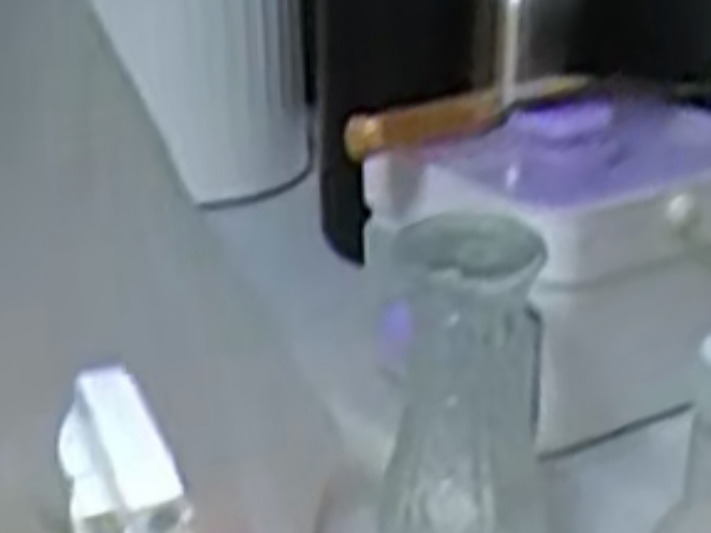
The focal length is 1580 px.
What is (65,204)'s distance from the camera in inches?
21.71

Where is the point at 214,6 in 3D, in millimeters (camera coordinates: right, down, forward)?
(-96, -176, 1079)

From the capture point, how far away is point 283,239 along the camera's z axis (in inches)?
41.09

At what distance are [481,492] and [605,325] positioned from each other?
0.128m

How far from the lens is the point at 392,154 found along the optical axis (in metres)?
0.743

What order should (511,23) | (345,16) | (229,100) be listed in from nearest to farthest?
(511,23) < (345,16) < (229,100)

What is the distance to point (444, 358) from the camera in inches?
24.36

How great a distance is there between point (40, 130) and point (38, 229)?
0.035 metres

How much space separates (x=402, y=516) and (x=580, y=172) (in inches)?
8.50

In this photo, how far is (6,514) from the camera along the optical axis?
23.83 inches

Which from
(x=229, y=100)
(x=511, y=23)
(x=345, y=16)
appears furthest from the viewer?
(x=229, y=100)

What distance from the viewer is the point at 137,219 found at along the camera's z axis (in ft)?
1.872

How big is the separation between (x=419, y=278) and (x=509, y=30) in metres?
0.309

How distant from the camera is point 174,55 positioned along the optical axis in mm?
1109

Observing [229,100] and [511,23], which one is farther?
[229,100]

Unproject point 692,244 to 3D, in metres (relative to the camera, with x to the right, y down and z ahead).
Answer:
(0.153, -0.010, 0.725)

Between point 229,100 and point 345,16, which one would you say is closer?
point 345,16

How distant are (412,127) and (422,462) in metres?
0.172

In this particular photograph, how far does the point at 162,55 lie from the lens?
1.103 meters

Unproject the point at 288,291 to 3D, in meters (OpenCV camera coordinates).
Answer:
(-0.043, 0.016, 1.020)

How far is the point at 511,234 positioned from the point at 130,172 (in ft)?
0.506

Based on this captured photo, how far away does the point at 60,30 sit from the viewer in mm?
530
